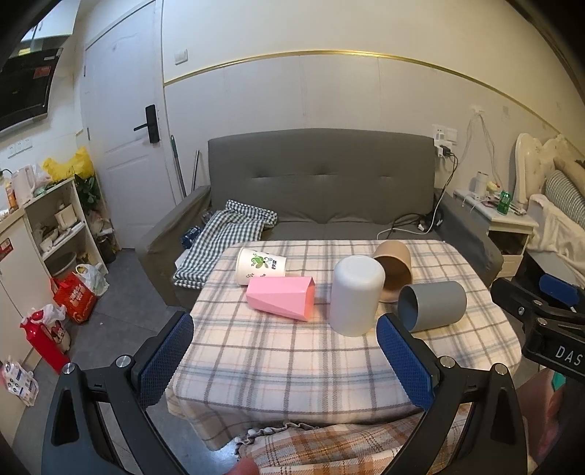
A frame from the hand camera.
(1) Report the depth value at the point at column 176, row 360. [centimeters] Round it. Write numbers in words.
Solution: eight centimetres
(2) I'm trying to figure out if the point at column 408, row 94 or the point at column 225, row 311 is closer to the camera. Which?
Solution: the point at column 225, row 311
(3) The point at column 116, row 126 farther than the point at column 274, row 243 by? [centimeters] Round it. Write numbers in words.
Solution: fifty-three centimetres
